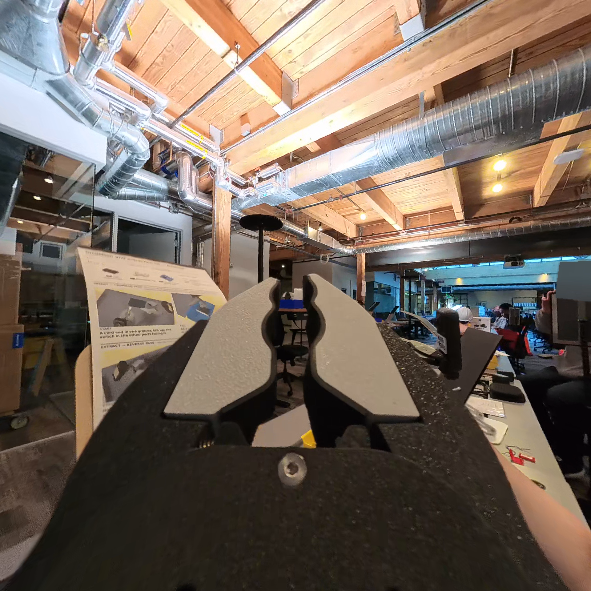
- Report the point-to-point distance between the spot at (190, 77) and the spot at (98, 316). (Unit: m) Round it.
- 3.2 m
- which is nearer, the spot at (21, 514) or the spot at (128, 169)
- The spot at (21, 514)
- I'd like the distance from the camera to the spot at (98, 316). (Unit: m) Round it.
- 0.4 m
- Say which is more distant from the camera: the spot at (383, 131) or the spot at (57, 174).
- The spot at (57, 174)
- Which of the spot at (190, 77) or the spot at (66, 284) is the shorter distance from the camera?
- The spot at (190, 77)
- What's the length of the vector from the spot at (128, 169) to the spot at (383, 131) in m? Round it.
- 2.6 m
